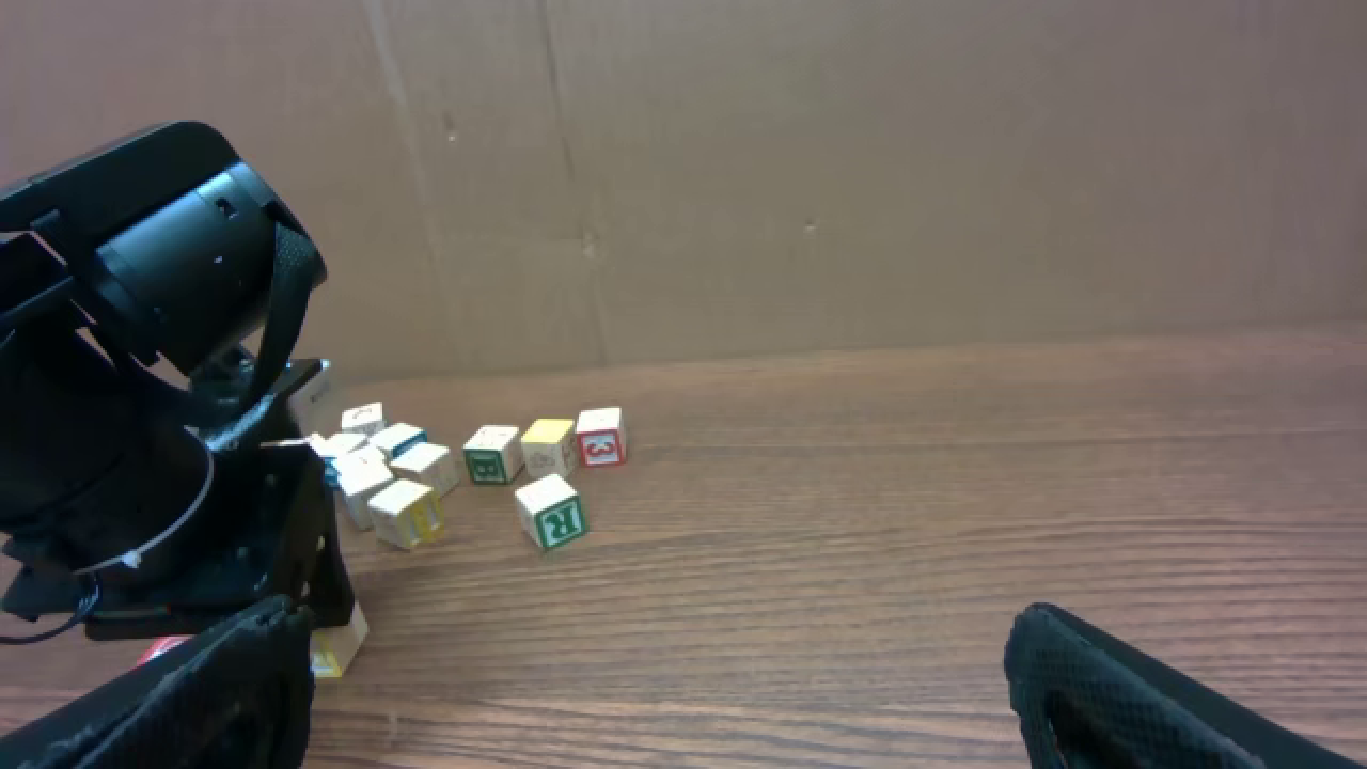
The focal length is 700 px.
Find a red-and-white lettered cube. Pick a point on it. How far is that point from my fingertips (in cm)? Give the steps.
Where the fingertips would meet: at (676, 636), depth ≈ 9.5 cm
Red-and-white lettered cube: at (601, 428), depth ≈ 48.3 cm
Ahead = object depth - fingertip depth = 48.3 - 9.5 = 38.8 cm
Right of the fingertips ≈ -5.3 cm
Down from the fingertips ≈ -0.2 cm
Total distance = sqrt(ahead^2 + right^2 + down^2) = sqrt(38.8^2 + (-5.3)^2 + (-0.2)^2) = 39.2 cm
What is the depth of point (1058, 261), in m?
0.56
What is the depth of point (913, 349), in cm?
60.4
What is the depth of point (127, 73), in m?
0.60
